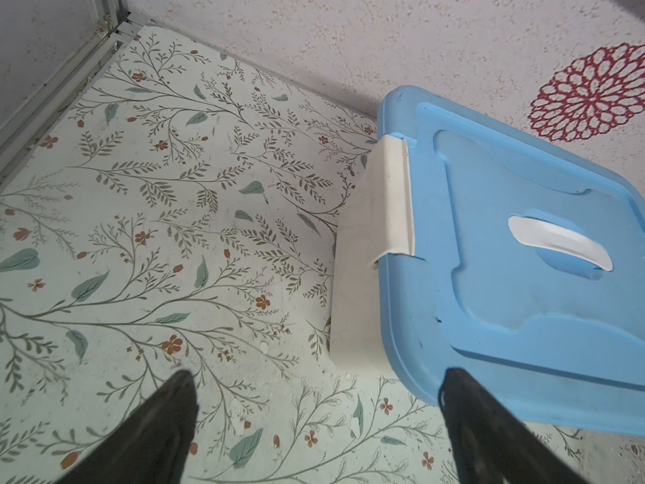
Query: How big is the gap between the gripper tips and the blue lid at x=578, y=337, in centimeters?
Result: 21.9 centimeters
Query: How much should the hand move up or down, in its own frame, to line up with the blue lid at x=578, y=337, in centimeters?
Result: 8.0 centimeters down
